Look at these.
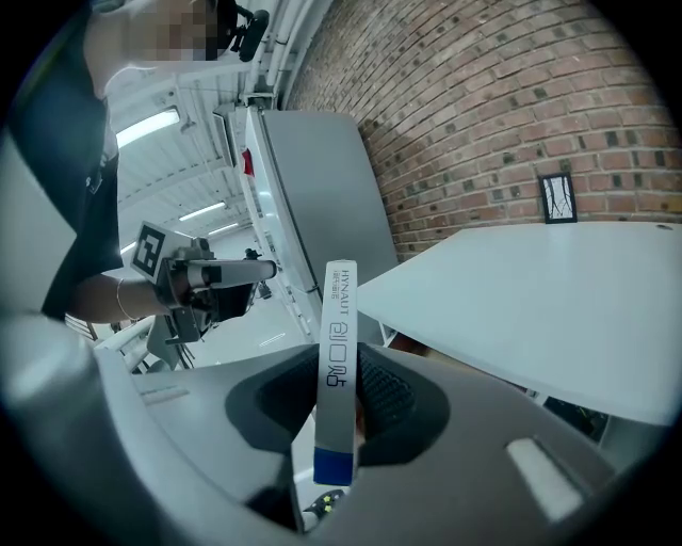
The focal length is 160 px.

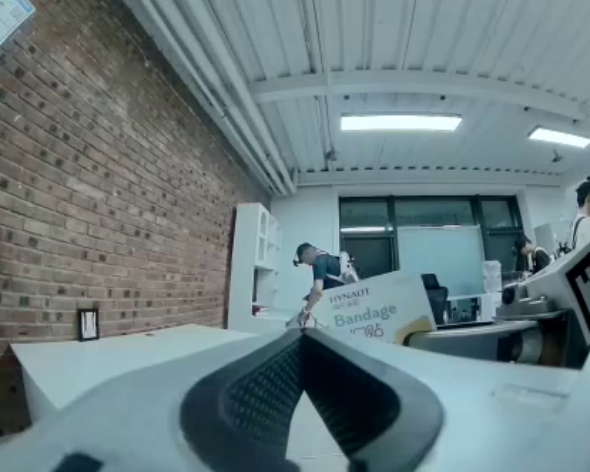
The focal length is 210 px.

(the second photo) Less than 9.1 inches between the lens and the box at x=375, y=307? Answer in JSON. {"result": true}
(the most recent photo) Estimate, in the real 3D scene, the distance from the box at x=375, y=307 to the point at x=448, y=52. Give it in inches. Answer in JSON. {"result_in": 95.1}
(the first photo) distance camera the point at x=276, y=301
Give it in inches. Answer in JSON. {"result_in": 117.9}
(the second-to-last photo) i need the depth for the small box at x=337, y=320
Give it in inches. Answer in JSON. {"result_in": 4.0}
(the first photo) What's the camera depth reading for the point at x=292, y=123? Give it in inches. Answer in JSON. {"result_in": 22.5}
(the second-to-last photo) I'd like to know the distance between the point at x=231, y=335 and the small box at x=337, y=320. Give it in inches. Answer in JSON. {"result_in": 111.3}
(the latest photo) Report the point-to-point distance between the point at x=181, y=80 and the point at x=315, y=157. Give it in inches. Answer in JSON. {"result_in": 86.1}
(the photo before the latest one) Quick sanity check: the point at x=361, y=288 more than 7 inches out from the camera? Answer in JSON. {"result": true}
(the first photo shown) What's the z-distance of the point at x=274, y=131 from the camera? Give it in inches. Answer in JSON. {"result_in": 21.2}
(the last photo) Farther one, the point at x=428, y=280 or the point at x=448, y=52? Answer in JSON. {"result": "point at x=428, y=280"}
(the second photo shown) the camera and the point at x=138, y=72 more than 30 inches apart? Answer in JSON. {"result": true}
